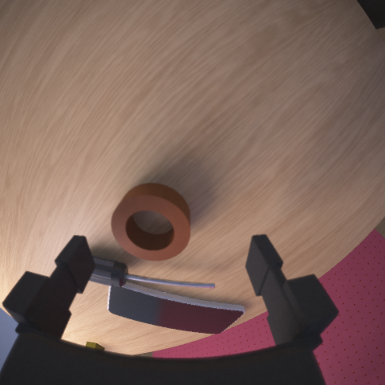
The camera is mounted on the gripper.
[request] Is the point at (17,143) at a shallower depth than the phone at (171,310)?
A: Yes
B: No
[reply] A
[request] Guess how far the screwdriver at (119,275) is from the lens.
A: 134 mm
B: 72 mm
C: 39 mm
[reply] A
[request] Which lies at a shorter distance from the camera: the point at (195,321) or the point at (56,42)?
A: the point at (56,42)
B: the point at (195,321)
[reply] A
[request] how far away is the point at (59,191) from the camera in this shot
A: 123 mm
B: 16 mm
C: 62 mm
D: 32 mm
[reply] A
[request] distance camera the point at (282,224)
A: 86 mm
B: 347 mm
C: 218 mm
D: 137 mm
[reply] D
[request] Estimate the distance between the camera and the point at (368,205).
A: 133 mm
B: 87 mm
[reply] A
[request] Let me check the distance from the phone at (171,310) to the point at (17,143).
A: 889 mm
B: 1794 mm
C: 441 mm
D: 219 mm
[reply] D
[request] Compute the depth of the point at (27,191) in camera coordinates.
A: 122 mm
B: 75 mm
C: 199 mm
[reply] A
